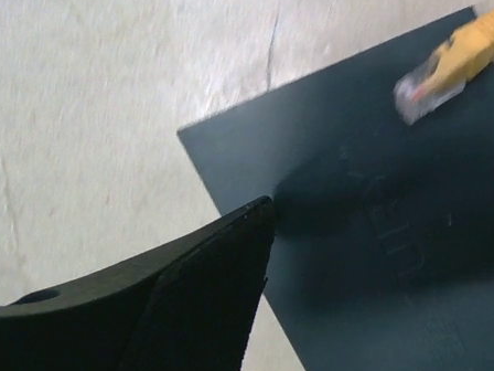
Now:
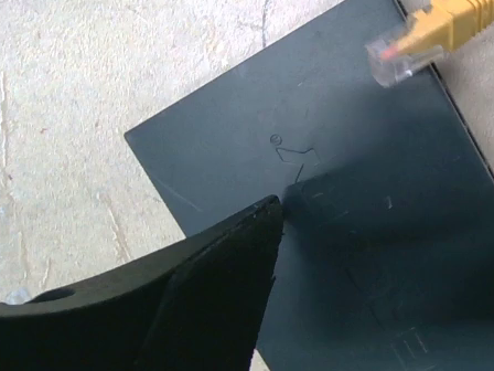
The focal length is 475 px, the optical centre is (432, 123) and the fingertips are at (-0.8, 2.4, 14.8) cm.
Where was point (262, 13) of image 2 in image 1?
[267, 75]
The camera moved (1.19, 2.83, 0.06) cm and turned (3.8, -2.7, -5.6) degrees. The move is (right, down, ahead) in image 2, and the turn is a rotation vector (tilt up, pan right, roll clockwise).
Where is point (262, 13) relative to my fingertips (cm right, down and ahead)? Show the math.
Match in image 1: (267, 75)
Lens distortion: small
Corrected for the turn = (267, 75) rotated by (-3.8, 2.7, 5.6) degrees = (296, 93)
Shift in y = 93 - 13 = 80 px
Pixels from centre = 93 - 123 = -30 px
Depth = (focal length × move down - pixels from centre × move ahead) / shift = (475 × 2.83 - (-30) × 0.06) / 80 = (1344.25 - (-1.8)) / 80 = 1346.05 / 80 = 16.8 cm
Right of the camera = (x - centre x) × depth / focal length = (262 - 432) × 16.8 / 475 = -6.0 cm
Down from the camera = (y - centre y) × depth / focal length = (13 - 123) × 16.8 / 475 = -3.9 cm
Offset = (right, down, depth) - fingertips = (-6.0, -3.9, 16.8) - (-0.8, 2.4, 14.8) = (-5.2, -6.3, 2.0) cm
Between the fingers? no
